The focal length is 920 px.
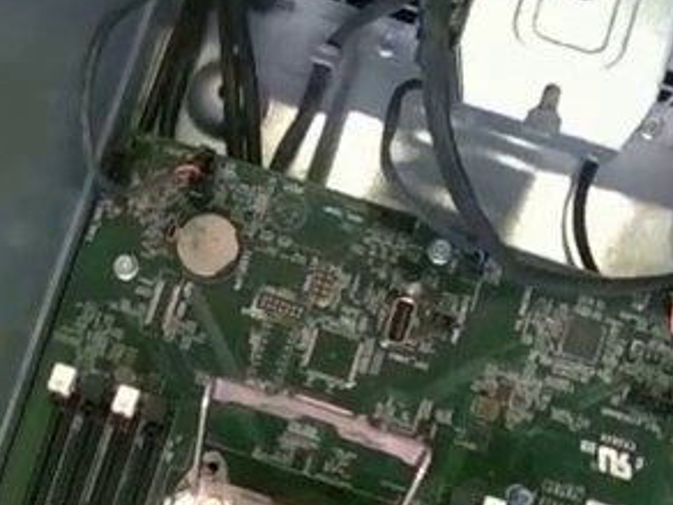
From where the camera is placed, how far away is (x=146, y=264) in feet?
0.965

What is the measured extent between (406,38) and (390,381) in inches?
4.57

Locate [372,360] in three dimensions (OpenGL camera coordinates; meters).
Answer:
(0.011, -0.035, -0.290)

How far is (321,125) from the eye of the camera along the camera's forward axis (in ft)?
1.043

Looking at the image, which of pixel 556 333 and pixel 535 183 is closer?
pixel 556 333

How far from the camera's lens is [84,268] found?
0.963 feet

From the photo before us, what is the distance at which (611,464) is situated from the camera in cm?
28.5

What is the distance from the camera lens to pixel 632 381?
0.952ft

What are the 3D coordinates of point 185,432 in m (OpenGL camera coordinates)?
(-0.048, -0.057, -0.284)

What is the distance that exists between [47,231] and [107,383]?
48 millimetres

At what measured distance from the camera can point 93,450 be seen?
28.1cm

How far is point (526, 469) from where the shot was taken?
285 mm

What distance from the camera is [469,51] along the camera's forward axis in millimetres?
221

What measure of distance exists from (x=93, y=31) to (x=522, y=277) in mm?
144

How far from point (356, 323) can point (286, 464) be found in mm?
50

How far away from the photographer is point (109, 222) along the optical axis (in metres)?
0.296

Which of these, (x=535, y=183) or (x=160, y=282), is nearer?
(x=160, y=282)

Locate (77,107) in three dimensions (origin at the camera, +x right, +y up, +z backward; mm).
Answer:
(-74, 41, -263)

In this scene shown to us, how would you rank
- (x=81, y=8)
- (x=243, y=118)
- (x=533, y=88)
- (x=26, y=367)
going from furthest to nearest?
(x=243, y=118) > (x=26, y=367) > (x=81, y=8) > (x=533, y=88)

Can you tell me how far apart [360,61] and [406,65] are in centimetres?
1.6

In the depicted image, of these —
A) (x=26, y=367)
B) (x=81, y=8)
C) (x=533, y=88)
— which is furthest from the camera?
(x=26, y=367)

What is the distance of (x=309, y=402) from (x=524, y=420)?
0.068 m

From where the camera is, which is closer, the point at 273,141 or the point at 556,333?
the point at 556,333
